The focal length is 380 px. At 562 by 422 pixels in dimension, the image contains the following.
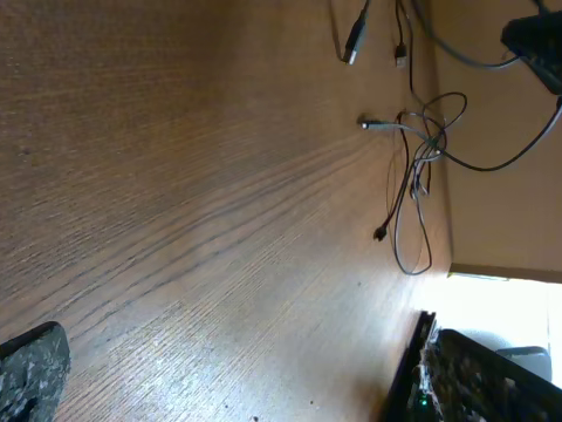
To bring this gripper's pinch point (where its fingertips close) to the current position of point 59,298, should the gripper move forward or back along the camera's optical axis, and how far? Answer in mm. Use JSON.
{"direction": "forward", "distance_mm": 49}

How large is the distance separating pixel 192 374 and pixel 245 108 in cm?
16.6

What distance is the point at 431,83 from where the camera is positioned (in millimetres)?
775

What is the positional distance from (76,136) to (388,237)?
0.422 meters

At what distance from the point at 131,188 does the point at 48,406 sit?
0.358 feet

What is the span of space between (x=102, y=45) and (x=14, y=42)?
0.038 m

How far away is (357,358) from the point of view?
0.406 m

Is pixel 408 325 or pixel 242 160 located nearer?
pixel 242 160

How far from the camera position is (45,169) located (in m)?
0.141

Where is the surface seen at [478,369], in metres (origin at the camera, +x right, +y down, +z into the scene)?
(0.041, 0.033, 0.081)

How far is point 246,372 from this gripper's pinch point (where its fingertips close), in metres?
0.166

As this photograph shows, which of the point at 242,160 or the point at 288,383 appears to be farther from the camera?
the point at 288,383

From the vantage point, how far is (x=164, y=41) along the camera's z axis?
194 mm

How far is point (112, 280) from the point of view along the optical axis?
0.165 meters

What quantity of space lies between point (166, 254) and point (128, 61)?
9.6 cm

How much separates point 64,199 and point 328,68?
285 mm

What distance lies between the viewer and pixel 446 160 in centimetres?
87.2

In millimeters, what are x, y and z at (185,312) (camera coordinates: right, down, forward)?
(-52, 54, 201)

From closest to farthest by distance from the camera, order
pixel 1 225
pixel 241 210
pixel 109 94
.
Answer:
pixel 1 225
pixel 109 94
pixel 241 210

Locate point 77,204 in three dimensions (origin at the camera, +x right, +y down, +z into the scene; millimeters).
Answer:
(-84, -3, 152)

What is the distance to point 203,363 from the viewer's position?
21.1 centimetres

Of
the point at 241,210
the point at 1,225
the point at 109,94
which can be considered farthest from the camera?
the point at 241,210

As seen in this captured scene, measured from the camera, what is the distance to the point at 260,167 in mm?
264

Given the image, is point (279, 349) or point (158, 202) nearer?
point (158, 202)

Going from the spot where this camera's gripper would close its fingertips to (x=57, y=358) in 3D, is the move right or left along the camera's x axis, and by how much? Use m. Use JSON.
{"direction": "left", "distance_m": 0.046}

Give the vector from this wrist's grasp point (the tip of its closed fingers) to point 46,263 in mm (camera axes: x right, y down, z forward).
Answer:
(-84, -14, 46)

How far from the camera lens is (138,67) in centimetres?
18.0
